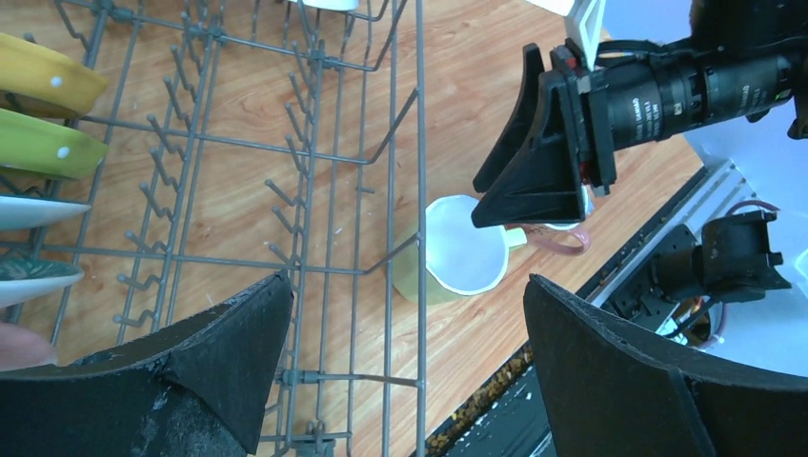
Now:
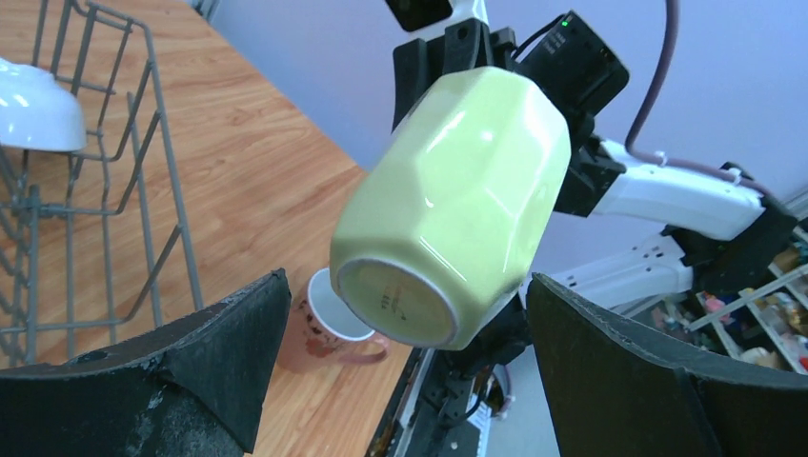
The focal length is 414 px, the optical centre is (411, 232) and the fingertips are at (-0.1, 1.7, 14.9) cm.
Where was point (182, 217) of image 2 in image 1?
[420, 81]
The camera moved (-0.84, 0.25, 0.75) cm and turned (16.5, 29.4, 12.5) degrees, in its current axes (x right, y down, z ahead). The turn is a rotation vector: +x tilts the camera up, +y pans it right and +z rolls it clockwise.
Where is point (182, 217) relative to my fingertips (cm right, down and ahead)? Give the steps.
Match in image 1: (420, 81)
Lens distortion: small, but the parallax is too slight for a reliable depth
Estimated depth ~ 26.5 cm
Right of the camera = (x - centre x) * depth / focal length = (182 - 411) * 26.5 / 414 = -14.7 cm
Down from the camera = (y - centre y) * depth / focal length = (217 - 232) * 26.5 / 414 = -1.0 cm
From the fingertips = (right, down, depth) - fingertips = (-14.7, -1.0, 26.5) - (-0.1, 1.7, 14.9) = (-14.6, -2.7, 11.6) cm
Would the fingertips close on that exact spot? no
